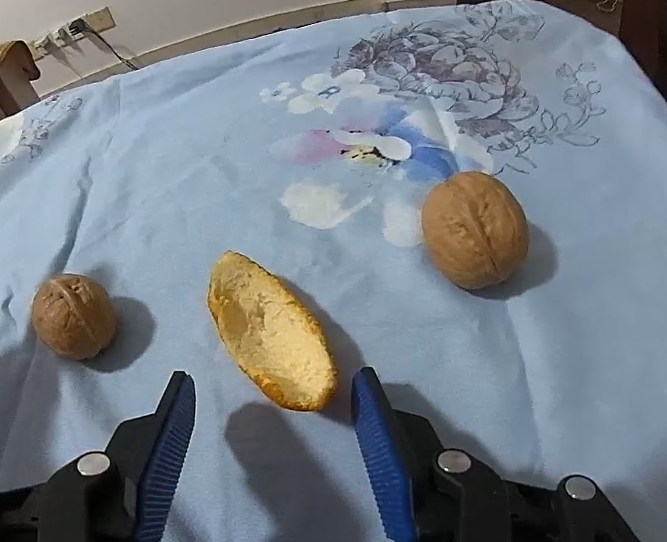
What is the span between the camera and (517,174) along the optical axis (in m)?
0.178

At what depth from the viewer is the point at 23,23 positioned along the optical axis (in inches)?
46.37

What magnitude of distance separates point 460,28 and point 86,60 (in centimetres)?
169.4

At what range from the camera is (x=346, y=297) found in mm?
154

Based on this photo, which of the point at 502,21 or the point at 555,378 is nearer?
the point at 555,378

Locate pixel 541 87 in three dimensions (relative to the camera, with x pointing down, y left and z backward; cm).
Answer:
(-10.4, -12.3, -21.6)

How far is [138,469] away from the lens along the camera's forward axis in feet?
0.238

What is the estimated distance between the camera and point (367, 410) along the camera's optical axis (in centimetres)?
10.3

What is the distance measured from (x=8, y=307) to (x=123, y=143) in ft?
0.409

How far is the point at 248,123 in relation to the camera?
9.09 inches

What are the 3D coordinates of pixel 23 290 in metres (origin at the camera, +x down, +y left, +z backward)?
(0.010, 0.155, -0.180)

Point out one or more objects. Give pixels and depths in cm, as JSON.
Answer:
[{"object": "orange peel", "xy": [271, 337], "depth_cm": 13.3}, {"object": "small walnut", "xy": [73, 315], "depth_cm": 13.6}, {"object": "larger walnut", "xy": [476, 229], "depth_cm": 12.9}]

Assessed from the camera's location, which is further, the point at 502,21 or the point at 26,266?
the point at 502,21

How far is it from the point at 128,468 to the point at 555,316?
0.439ft

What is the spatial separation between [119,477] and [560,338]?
0.132 metres

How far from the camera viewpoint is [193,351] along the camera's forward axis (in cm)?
14.9

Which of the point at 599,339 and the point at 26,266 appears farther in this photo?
the point at 26,266

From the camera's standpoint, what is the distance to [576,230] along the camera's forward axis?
155 millimetres
